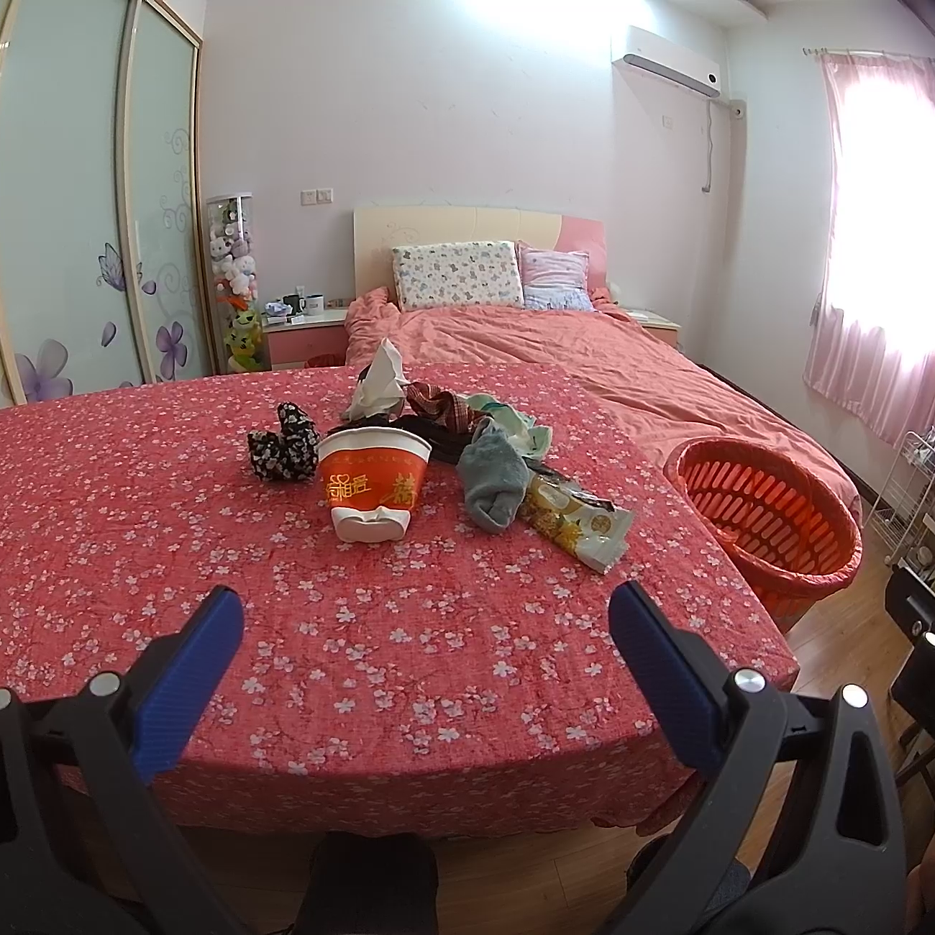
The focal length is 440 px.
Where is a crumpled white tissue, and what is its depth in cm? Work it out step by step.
Pixel: (384, 376)
Endpoints: (363, 377), (405, 397)
Span in the image = √((405 − 363)² + (397 − 377)²) = 47 px
Physical span ≈ 4.4 cm
Distance from the camera = focal length × physical span / span in the image = 440 × 4.4 / 47 = 41.2 cm
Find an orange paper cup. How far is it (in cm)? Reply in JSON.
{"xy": [373, 482], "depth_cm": 33.4}
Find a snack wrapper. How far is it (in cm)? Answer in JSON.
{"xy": [580, 523], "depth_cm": 33.0}
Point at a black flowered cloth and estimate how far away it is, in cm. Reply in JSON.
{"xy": [285, 453], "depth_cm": 38.4}
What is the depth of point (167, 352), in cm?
173.8
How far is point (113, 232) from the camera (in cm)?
117.3
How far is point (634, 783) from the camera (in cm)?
24.9
